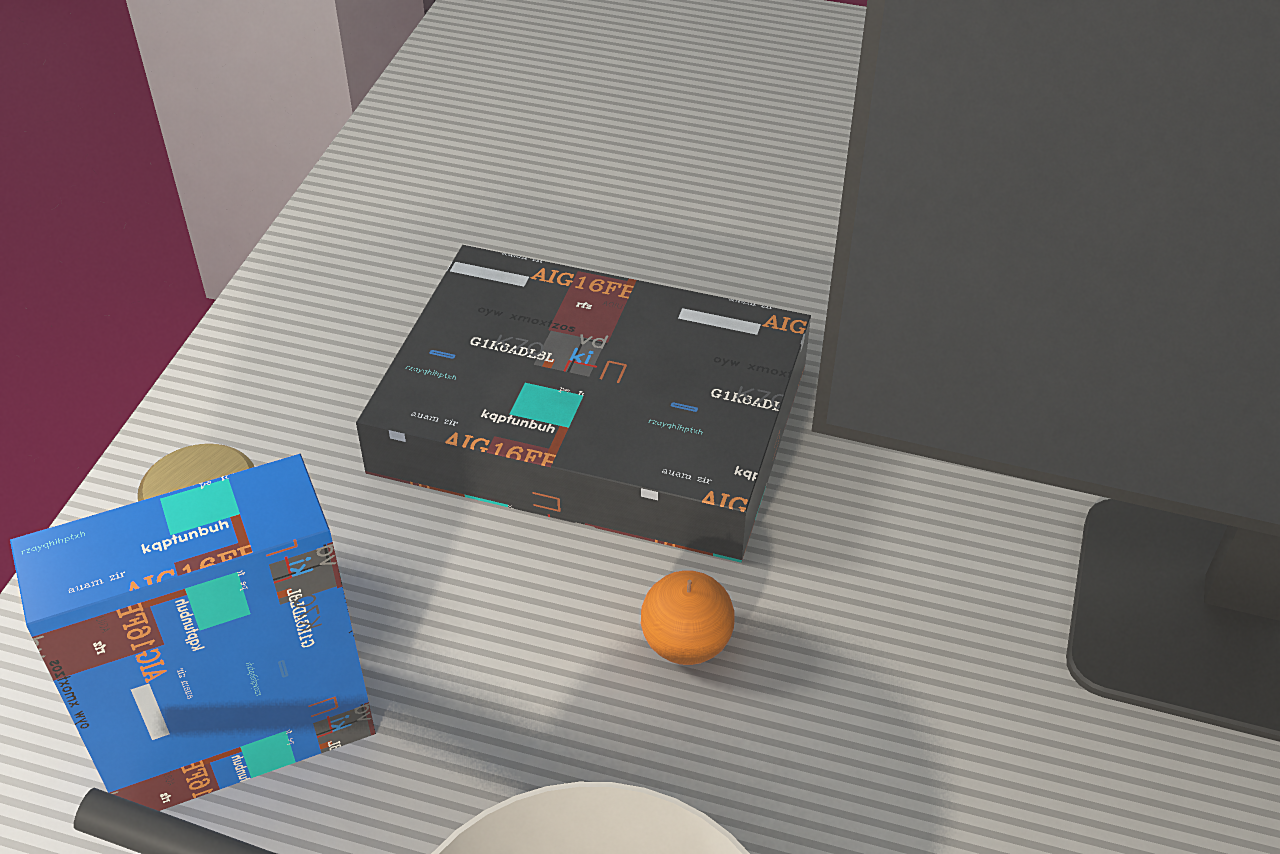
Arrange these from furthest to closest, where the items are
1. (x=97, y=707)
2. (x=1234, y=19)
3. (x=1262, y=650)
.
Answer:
1. (x=1262, y=650)
2. (x=97, y=707)
3. (x=1234, y=19)

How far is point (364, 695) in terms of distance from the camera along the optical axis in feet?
2.976

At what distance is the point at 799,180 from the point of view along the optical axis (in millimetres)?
1336

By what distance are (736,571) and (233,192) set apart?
1365 millimetres

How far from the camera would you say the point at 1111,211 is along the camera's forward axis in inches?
31.50

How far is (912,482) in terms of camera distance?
3.573ft

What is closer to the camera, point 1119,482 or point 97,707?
point 97,707

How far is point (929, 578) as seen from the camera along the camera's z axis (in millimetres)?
1028

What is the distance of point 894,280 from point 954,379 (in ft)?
0.269

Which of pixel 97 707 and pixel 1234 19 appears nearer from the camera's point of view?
pixel 1234 19

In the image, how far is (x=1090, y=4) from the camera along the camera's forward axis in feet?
2.371

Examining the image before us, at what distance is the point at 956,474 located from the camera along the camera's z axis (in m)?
1.095

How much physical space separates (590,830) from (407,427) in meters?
0.346

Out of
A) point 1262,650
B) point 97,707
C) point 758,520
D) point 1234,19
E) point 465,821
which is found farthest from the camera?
point 758,520

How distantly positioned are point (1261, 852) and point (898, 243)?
42.2 cm

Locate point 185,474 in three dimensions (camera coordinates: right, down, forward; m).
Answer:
(-0.286, 0.030, 0.943)

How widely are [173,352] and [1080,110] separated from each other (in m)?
1.753

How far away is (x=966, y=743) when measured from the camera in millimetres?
939

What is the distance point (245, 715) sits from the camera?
87.3 cm

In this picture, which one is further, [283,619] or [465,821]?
[465,821]

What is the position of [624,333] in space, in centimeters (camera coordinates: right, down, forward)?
(-1.2, -7.0, 111.5)

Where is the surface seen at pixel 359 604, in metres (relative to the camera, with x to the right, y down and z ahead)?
(-0.189, 0.120, 1.010)

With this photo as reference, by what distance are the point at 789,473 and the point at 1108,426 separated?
25.9 cm
